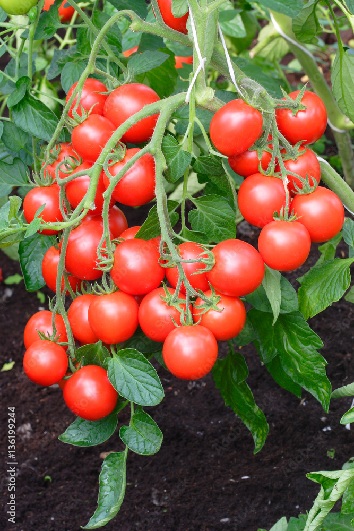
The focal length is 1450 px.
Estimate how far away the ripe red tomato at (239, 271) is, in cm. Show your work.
Endpoints: (206, 272), (264, 272)
Actual span ≈ 3.4 cm
Span in the image = 264 − 206 = 58 px
Distance = focal length × actual span / span in the image = 1450 × 3.4 / 58 = 85.0 cm
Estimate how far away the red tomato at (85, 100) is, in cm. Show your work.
Endpoints: (66, 98), (106, 98)
Actual span ≈ 2.6 cm
Span in the image = 106 − 66 = 40 px
Distance = focal length × actual span / span in the image = 1450 × 2.6 / 40 = 94.2 cm
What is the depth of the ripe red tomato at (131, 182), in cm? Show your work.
Endpoints: (133, 148), (133, 206)
Actual span ≈ 3.5 cm
Span in the image = 206 − 148 = 58 px
Distance = focal length × actual span / span in the image = 1450 × 3.5 / 58 = 87.5 cm
